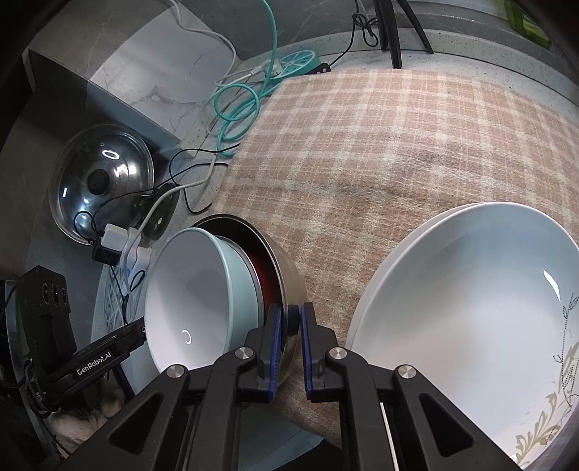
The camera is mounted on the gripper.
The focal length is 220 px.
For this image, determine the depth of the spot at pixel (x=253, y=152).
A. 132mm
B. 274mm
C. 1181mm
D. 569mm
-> B
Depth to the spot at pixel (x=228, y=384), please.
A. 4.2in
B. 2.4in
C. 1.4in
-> B
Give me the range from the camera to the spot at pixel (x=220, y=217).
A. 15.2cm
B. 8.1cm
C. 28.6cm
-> A
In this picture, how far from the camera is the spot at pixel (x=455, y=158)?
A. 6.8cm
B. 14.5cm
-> B
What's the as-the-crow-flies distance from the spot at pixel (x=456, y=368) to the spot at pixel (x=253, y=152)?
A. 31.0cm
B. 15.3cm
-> A
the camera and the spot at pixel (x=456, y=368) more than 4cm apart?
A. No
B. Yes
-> B
